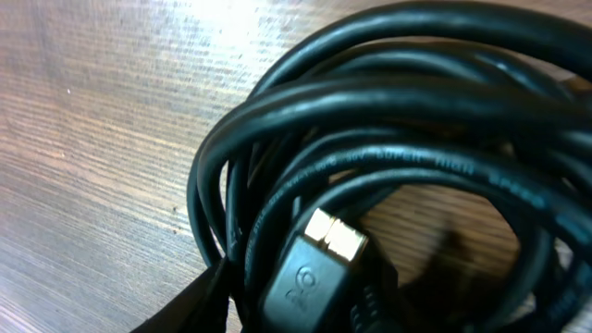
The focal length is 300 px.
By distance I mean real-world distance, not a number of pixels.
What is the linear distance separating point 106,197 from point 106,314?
0.265ft

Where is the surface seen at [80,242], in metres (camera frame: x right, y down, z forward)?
(-0.112, 0.041, 0.157)

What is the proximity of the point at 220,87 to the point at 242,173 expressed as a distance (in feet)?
0.116

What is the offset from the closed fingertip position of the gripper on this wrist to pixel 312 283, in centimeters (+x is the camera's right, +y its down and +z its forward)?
(0.4, -0.9, -3.0)

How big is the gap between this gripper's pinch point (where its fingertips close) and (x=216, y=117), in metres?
0.057

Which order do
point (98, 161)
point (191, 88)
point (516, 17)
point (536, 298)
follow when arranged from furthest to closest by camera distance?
point (98, 161) → point (191, 88) → point (536, 298) → point (516, 17)

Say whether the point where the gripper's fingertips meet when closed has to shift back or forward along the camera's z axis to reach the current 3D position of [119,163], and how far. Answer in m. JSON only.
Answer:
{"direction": "forward", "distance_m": 0.031}

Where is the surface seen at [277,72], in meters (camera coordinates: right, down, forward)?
(-0.003, -0.021, 0.069)

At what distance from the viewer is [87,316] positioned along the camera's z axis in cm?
17.9

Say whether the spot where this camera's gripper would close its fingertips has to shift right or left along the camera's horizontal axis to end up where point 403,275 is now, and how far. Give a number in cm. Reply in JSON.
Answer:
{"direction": "right", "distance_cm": 3.4}

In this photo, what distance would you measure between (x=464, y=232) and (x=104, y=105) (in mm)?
135

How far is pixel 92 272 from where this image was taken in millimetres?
161

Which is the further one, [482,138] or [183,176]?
[183,176]

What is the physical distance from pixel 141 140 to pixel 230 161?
0.061 m

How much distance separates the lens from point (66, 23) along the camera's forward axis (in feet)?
0.372

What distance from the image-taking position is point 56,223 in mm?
159

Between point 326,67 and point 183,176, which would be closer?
point 326,67

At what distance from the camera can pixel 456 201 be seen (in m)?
0.080

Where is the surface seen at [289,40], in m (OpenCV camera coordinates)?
(-0.001, -0.035, 0.084)

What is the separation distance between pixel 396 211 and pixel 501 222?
0.026 m

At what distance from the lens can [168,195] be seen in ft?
0.396

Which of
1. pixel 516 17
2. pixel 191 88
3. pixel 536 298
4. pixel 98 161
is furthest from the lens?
pixel 98 161

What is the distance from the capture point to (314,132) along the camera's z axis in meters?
0.071

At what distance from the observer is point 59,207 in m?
0.154

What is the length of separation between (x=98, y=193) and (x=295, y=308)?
0.117 m

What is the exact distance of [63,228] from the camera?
15.9 cm

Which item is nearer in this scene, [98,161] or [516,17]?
[516,17]
